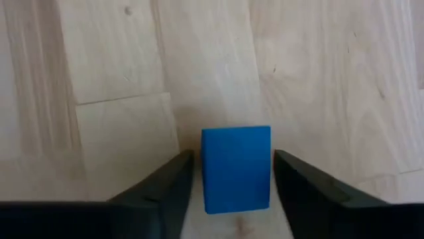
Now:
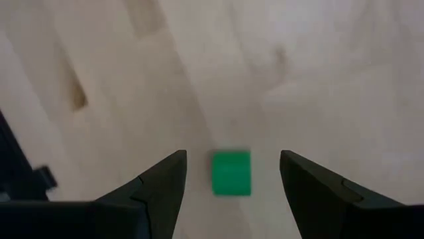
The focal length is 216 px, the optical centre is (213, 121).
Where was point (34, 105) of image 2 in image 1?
out of view
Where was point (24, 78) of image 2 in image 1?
out of view
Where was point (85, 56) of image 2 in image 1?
out of view
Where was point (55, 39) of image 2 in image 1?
out of view
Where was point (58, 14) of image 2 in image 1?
out of view
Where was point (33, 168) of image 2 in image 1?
out of view
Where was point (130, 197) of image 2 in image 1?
on the gripper
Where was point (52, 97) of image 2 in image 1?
out of view
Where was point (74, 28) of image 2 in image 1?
out of view
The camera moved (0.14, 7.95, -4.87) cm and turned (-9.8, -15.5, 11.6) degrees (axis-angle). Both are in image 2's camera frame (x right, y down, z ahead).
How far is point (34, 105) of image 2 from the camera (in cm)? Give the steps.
In image 1: out of view, so can't triangulate
Depth ~ 20.4 cm
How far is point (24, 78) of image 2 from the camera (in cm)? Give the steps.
In image 1: out of view, so can't triangulate
Depth ~ 20.0 cm
